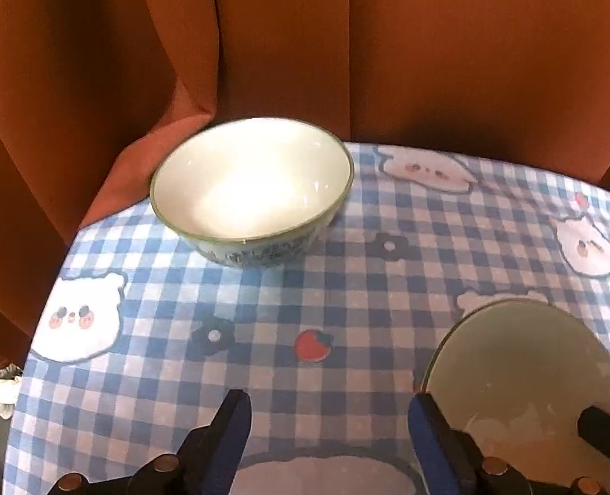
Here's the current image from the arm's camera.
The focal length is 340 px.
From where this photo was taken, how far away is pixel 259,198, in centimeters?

Around 26.4 cm

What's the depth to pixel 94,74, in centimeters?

Around 27.9 cm

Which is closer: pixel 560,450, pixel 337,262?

Pixel 560,450

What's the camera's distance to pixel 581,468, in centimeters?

Around 10.7 cm

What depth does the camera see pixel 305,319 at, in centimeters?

Around 21.8 cm

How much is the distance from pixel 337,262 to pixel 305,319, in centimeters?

Around 5.1 cm

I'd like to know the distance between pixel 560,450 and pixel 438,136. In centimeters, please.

Around 30.8 cm

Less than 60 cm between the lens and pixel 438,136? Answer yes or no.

Yes

